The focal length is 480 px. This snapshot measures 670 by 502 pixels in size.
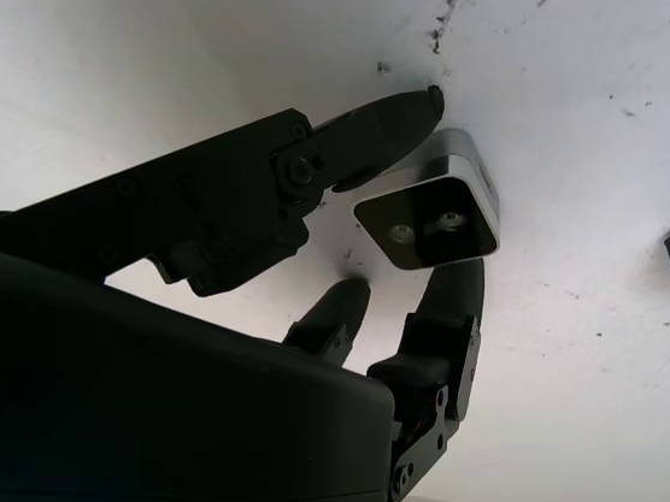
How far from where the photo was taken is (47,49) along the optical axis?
16.7cm

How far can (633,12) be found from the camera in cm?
11.2

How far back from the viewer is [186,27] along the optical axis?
147mm

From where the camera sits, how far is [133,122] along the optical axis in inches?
7.15

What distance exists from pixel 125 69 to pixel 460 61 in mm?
111

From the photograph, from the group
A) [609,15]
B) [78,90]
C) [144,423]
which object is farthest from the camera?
[78,90]

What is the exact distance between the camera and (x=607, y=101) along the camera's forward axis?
0.13 meters

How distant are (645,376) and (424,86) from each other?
0.620 ft

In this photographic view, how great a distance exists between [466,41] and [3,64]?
163 mm

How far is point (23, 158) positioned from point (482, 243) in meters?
0.20

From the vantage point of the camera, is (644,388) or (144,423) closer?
(144,423)

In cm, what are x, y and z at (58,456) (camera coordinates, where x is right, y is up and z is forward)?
(-2.9, -2.1, 4.9)

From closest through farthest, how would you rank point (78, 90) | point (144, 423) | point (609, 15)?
point (144, 423) < point (609, 15) < point (78, 90)

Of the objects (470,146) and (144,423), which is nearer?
(144,423)

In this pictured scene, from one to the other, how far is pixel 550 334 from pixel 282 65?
0.17 metres

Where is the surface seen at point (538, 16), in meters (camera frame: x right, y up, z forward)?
(0.052, 0.060, 0.119)

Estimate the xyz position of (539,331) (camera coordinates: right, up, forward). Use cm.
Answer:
(9.7, -3.8, 21.8)

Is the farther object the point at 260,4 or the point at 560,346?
the point at 560,346

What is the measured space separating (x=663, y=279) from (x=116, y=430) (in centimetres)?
19.3

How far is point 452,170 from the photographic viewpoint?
0.14 meters

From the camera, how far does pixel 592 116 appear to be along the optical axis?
13.4 cm

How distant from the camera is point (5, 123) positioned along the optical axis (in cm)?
19.9

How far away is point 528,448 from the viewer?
1.057ft
